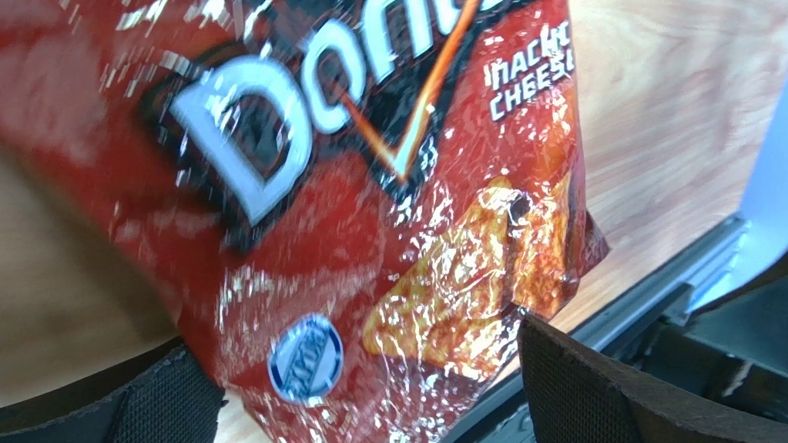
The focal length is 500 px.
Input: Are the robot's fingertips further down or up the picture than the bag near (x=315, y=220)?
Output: down
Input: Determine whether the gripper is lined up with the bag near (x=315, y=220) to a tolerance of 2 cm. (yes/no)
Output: no
